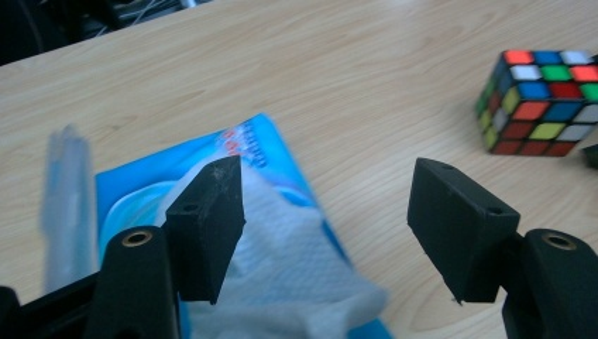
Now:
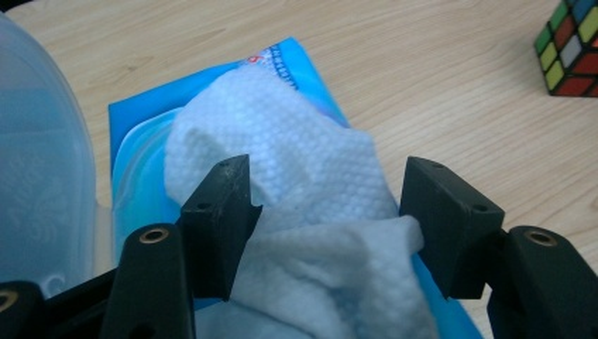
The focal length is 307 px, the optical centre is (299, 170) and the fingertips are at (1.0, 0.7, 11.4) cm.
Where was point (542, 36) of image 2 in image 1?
[479, 102]
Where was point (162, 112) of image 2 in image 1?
[148, 184]
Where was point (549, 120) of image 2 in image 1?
[489, 176]
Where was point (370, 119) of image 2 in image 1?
[334, 177]
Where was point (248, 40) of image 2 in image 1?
[226, 101]
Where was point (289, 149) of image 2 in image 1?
[257, 227]
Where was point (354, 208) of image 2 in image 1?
[313, 271]
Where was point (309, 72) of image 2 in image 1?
[278, 146]
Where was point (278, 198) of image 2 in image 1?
[248, 270]
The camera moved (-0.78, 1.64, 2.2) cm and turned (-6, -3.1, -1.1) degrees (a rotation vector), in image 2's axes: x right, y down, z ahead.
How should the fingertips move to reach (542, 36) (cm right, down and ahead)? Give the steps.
Match in image 1: (479, 102)
Lens distortion: small
Without the rotation = (479, 102) rotated by (6, 3.1, 1.1) degrees = (510, 68)
Disparity in x = 510 - 542 = -32 px
Pixels from centre = 510 - 299 = 211 px
Depth = (focal length * move right - pixels from centre * move ahead) / disparity = (307 * (-0.78) - 211 * 2.2) / (-32) = (-239.46 - 464.2) / (-32) = -703.66 / (-32) = 22.0 cm
Right of the camera ~ 17.6 cm
Down from the camera ~ -9.7 cm
Offset = (right, down, depth) - fingertips = (17.6, -9.7, 22.0) - (1.0, 0.7, 11.4) = (16.6, -10.4, 10.6) cm
Would closing now pinch that exact spot? no
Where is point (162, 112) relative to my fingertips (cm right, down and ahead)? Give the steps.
Match in image 1: (148, 184)
Lens distortion: small
Without the rotation = (148, 184) rotated by (6, 3.1, 1.1) degrees = (168, 149)
Disparity in y = 149 - 112 = 37 px
Pixels from centre = 149 - 170 = -21 px
Depth = (focal length * move down - pixels from centre * move ahead) / disparity = (307 * 1.64 - (-21) * 2.2) / 37 = (503.48 - (-46.2)) / 37 = 549.68 / 37 = 14.9 cm
Right of the camera = (x - centre x) * depth / focal length = (162 - 299) * 14.9 / 307 = -6.6 cm
Down from the camera = (y - centre y) * depth / focal length = (112 - 170) * 14.9 / 307 = -2.8 cm
Offset = (right, down, depth) - fingertips = (-6.6, -2.8, 14.9) - (1.0, 0.7, 11.4) = (-7.6, -3.5, 3.5) cm
Would closing now pinch that exact spot? no
